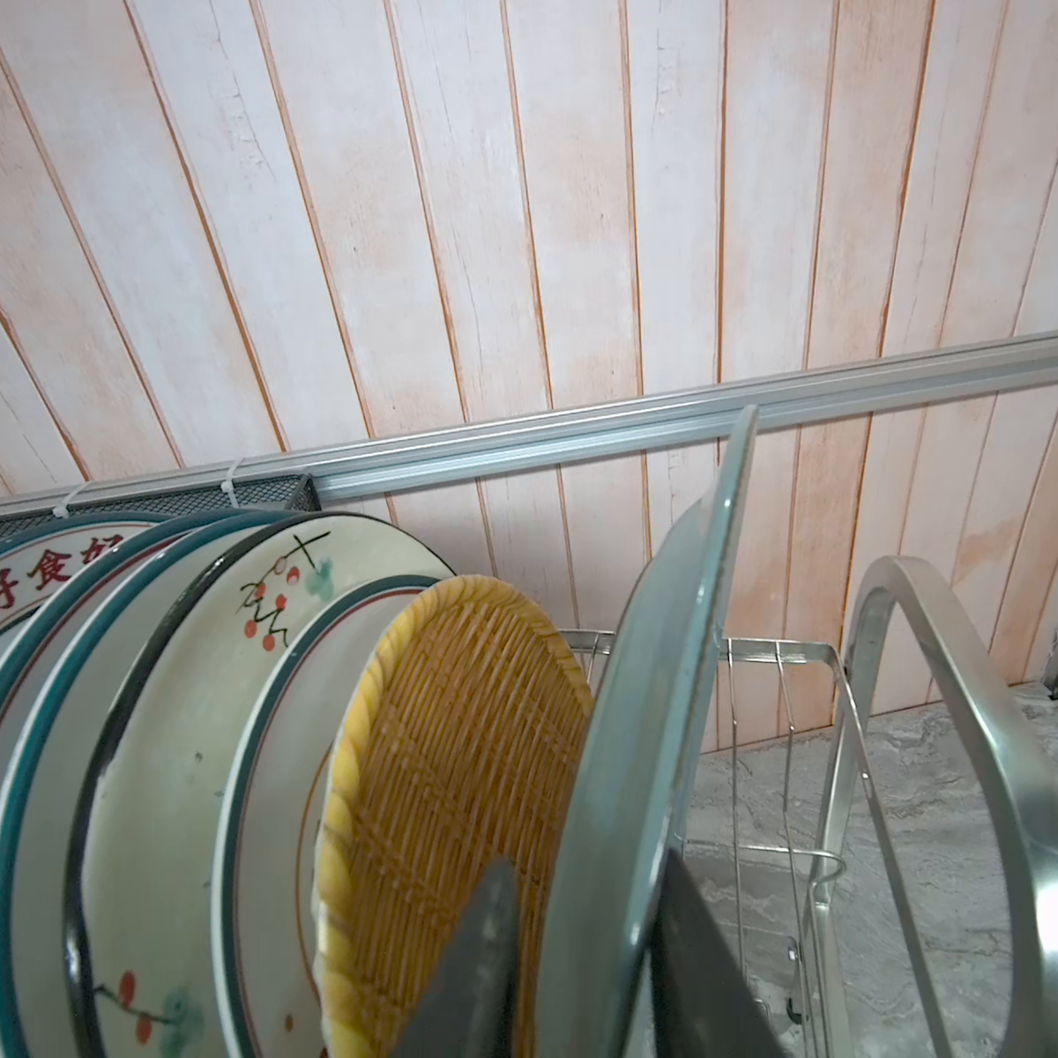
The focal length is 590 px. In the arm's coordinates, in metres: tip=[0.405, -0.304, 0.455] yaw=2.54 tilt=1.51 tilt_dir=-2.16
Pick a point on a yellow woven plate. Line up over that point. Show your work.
Yellow woven plate: at (472, 703)
Spot straight below the gripper: (576, 889)
Error right in the image ≈ -0.043 m
Error up in the image ≈ 0.101 m
Image right, in the arm's axes = (cos(yaw), sin(yaw)) = (cos(2.54), sin(2.54)) = (-0.824, 0.566)
Image up, in the arm's axes = (-sin(yaw), cos(yaw)) = (-0.566, -0.824)
Move = error right × image right + error up × image up = -0.043 × (-0.824, 0.566) + 0.101 × (-0.566, -0.824) = (-0.022, -0.108) m
New position = tip + move = (0.405, -0.304) + (-0.022, -0.108) = (0.383, -0.412) m
Distance to move = √((-0.022)² + (-0.108)²) = 0.110 m
Lined up before the move (within 0.02 m)? 0.110 ≥ 0.02, so no
